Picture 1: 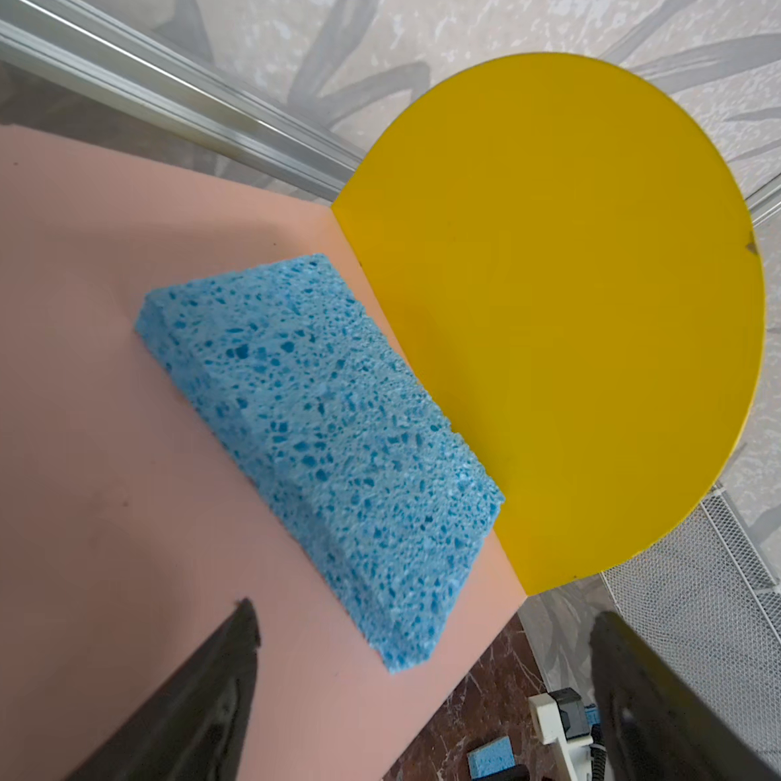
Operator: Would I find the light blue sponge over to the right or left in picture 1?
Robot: left
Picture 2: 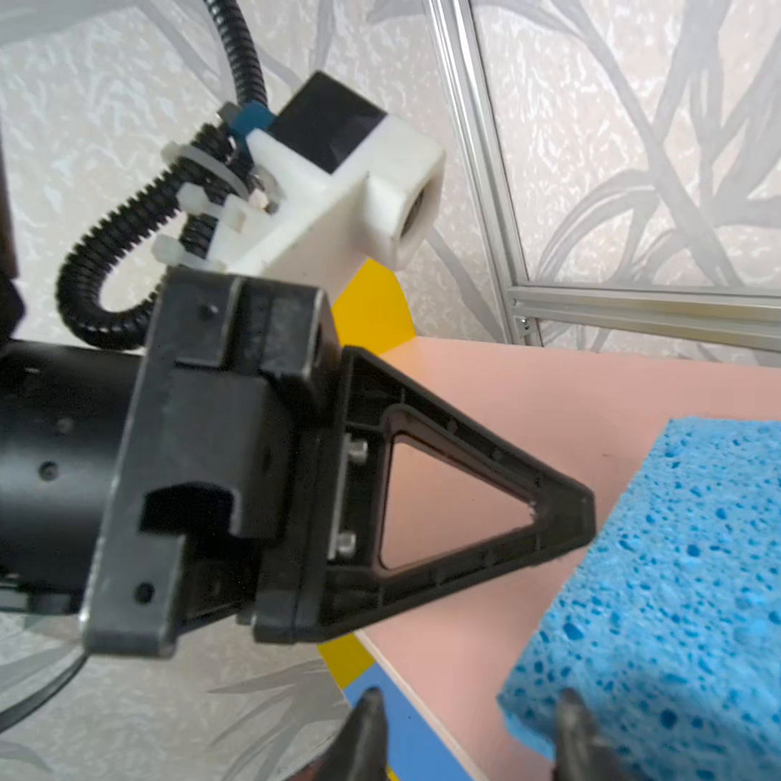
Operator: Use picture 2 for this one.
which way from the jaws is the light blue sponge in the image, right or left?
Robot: right
